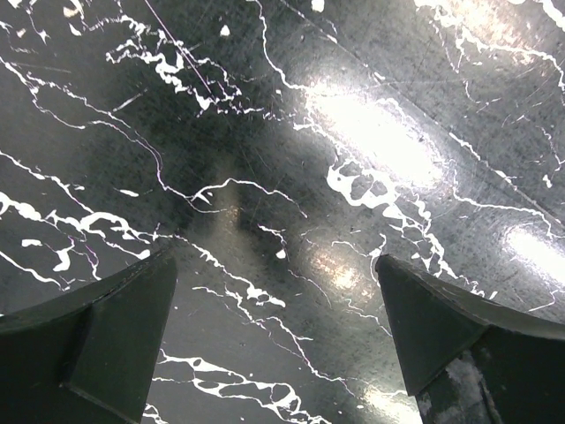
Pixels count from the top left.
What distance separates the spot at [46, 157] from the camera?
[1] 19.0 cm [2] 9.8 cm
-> 1
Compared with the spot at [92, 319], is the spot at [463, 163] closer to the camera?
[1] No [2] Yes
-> 1
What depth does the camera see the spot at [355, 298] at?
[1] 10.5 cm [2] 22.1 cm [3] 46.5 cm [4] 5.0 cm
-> 2
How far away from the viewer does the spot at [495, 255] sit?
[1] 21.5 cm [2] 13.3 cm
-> 1
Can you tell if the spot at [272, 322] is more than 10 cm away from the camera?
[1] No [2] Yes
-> 2
